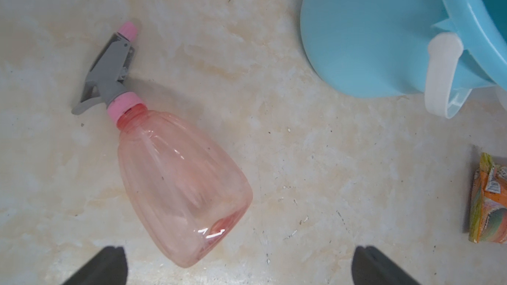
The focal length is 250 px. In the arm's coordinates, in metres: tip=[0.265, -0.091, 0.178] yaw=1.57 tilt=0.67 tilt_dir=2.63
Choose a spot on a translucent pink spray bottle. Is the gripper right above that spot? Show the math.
Translucent pink spray bottle: pixel (180, 185)
Where the gripper would land: (186, 199)
Error right in the image ≈ -0.004 m
Error up in the image ≈ 0.009 m
Image right, in the arm's axes = (cos(yaw), sin(yaw)) = (cos(1.57), sin(1.57)) = (0.001, 1.000)
Image up, in the arm's axes = (-sin(yaw), cos(yaw)) = (-1.000, 0.001)
Move = error right × image right + error up × image up = -0.004 × (0.001, 1.000) + 0.009 × (-1.000, 0.001) = (-0.009, -0.004) m
New position = tip + move = (0.265, -0.091) + (-0.009, -0.004) = (0.256, -0.095) m
Length of the move = √((-0.009)² + (-0.004)²) = 0.010 m
Lined up (within 0.02 m)? 0.010 < 0.02, so yes
